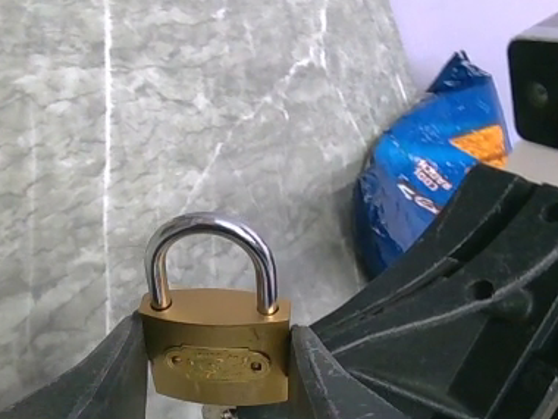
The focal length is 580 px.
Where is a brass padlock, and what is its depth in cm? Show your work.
Pixel: (215, 341)
Edge pixels: (211, 404), (218, 214)
Size in pixels = sqrt((218 - 211)^2 + (404 - 214)^2) = 190 px
True size: about 4.7 cm
Depth = focal length * true size / size in pixels = 580 * 4.7 / 190 = 14.3 cm
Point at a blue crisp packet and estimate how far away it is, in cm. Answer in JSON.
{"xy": [420, 160], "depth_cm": 52.5}
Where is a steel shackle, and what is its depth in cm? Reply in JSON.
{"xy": [193, 224], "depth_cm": 13.3}
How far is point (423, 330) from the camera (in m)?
0.171
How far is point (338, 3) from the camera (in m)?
0.529
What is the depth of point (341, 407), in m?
0.090
